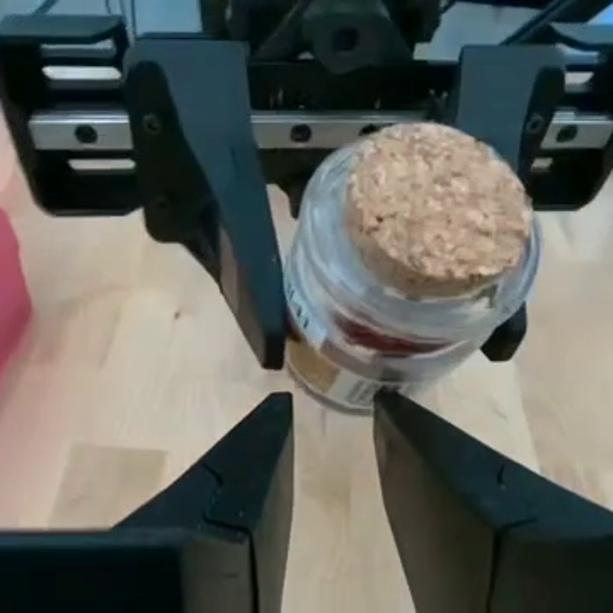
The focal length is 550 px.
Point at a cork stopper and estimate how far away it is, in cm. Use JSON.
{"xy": [440, 188], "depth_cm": 8.3}
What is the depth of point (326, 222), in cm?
8.7
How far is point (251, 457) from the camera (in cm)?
7.6
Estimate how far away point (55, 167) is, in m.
0.168
